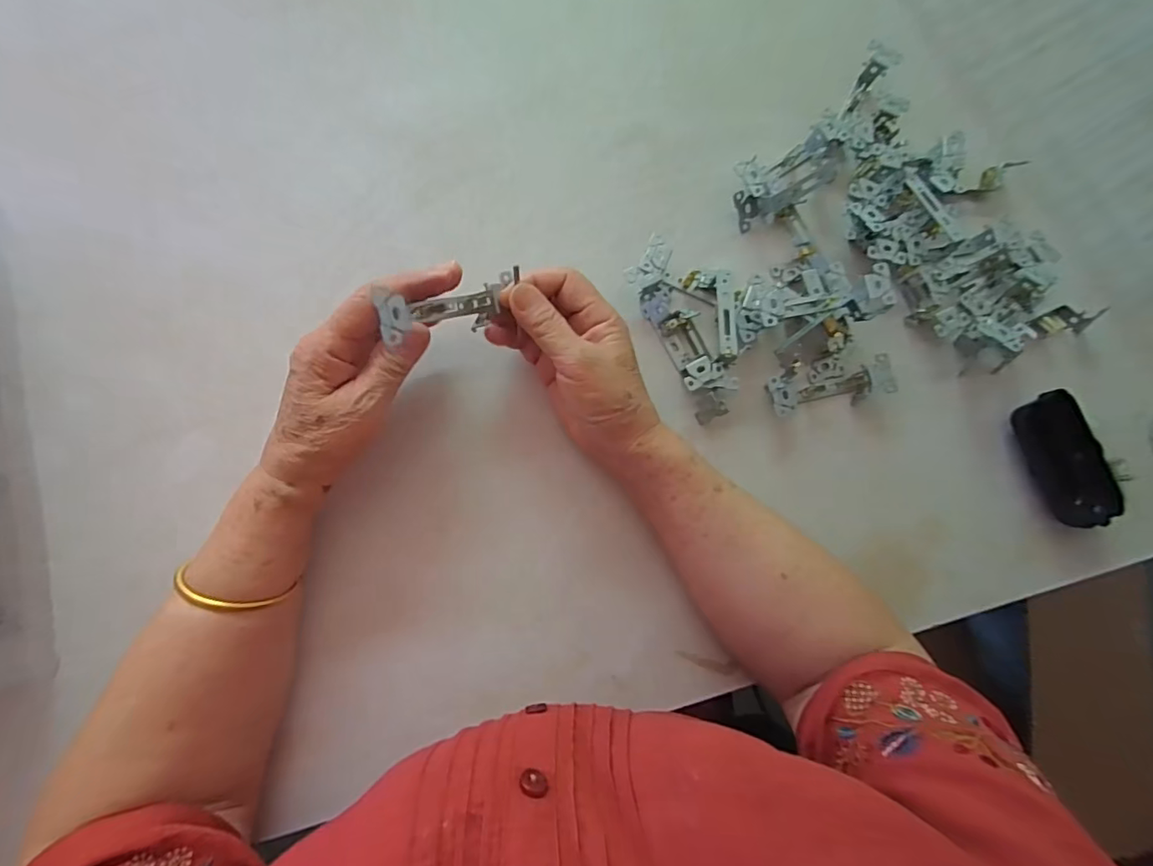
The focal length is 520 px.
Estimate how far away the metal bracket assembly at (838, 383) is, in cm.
41.4
